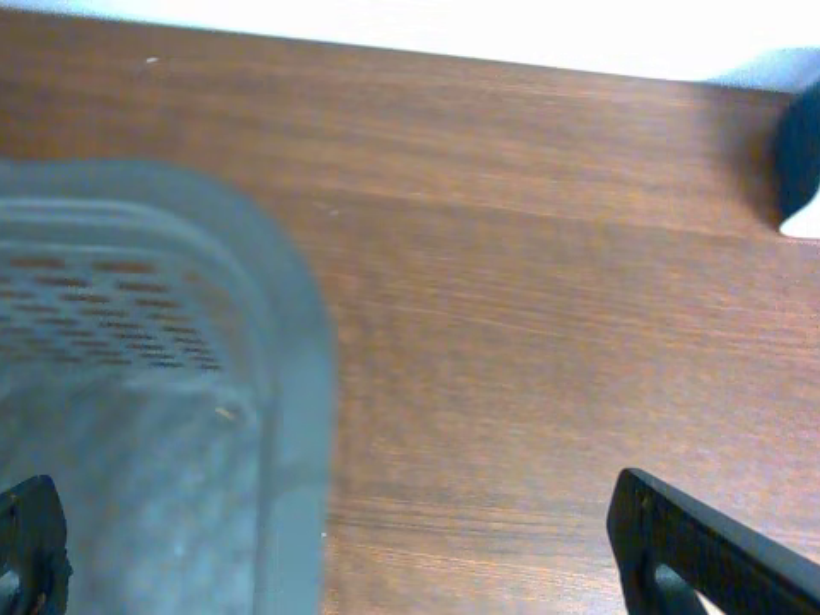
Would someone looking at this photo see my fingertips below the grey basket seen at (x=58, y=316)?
Yes.
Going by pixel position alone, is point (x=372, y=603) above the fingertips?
No.
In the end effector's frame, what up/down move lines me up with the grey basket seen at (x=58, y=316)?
Down: 6.1 cm.
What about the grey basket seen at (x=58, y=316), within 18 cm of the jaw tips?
No.
